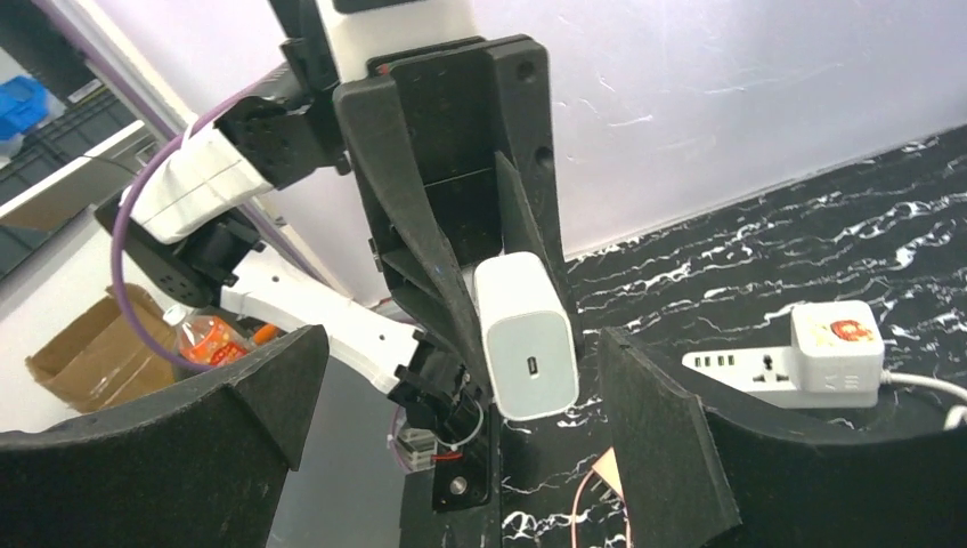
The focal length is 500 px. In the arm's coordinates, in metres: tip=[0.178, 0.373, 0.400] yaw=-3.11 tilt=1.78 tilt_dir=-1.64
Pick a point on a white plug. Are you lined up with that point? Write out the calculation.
White plug: at (525, 322)
Where the gripper would land if it went straight down: (481, 372)
Offset right in the picture ≈ 0.020 m
Offset up in the picture ≈ 0.002 m
Picture right, in the arm's axes = (cos(yaw), sin(yaw)) = (cos(-3.11), sin(-3.11)) = (-1.000, -0.032)
Picture up, in the arm's axes = (-sin(yaw), cos(yaw)) = (0.032, -1.000)
Move = offset right · picture right + offset up · picture up = 0.020 · (-1.000, -0.032) + 0.002 · (0.032, -1.000) = (-0.020, -0.003) m
Goal = tip + move = (0.178, 0.373) + (-0.020, -0.003) = (0.158, 0.370) m
Distance to move = √((-0.020)² + (-0.003)²) = 0.02022 m
Lined up (within 0.02 m)? 0.02022 ≥ 0.02, so no
